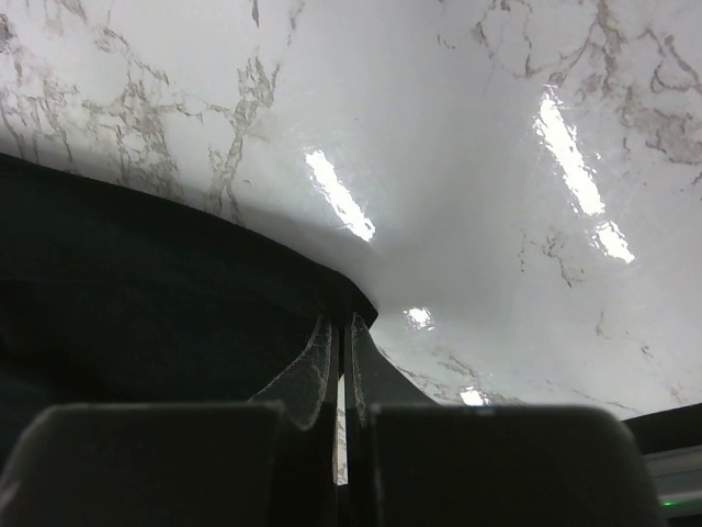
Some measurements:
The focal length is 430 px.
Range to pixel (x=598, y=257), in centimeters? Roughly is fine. 13 centimeters
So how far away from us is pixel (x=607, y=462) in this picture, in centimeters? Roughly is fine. 3 centimeters
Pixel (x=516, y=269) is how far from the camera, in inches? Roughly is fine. 5 inches
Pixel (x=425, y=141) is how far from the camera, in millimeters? 127 millimeters
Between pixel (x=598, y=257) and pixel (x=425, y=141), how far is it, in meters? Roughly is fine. 0.06 meters
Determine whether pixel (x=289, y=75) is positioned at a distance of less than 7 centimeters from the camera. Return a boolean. false
